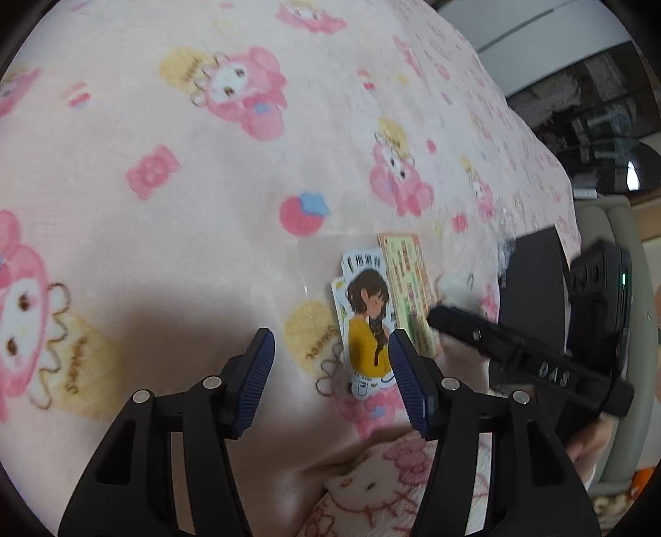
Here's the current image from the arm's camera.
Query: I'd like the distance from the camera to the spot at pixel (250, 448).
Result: About 10.8 cm.
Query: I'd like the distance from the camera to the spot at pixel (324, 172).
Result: About 16.5 cm.
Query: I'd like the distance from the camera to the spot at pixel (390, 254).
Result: About 18.5 cm.
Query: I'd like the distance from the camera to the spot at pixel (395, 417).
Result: About 16.0 cm.
